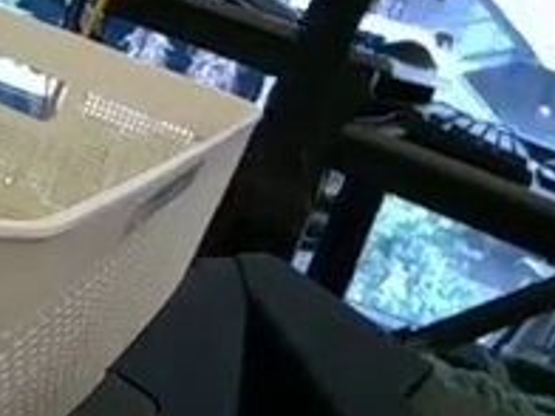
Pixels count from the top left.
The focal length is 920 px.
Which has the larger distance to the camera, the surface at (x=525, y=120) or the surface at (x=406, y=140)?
The surface at (x=525, y=120)

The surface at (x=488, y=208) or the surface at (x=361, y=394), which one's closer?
The surface at (x=361, y=394)

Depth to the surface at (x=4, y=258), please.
14.4 cm

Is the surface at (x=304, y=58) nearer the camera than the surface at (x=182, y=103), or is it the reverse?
The surface at (x=182, y=103)

